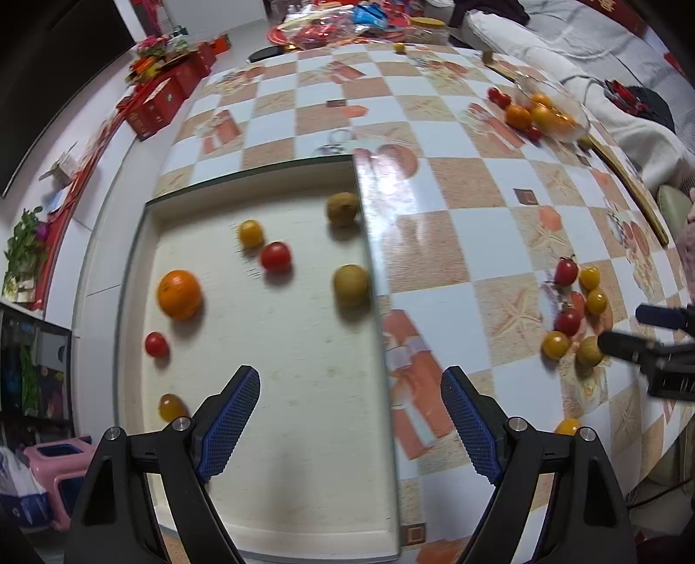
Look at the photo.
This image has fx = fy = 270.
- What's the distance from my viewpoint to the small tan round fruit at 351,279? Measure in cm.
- The small tan round fruit at 351,279 sits about 16.7 cm away.
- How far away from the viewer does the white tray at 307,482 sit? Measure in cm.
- The camera is 14.7 cm from the white tray at 307,482.
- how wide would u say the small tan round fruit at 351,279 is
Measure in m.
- I'd say 0.023 m.
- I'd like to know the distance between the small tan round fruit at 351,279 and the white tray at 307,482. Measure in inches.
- Looks like 5.5 in.
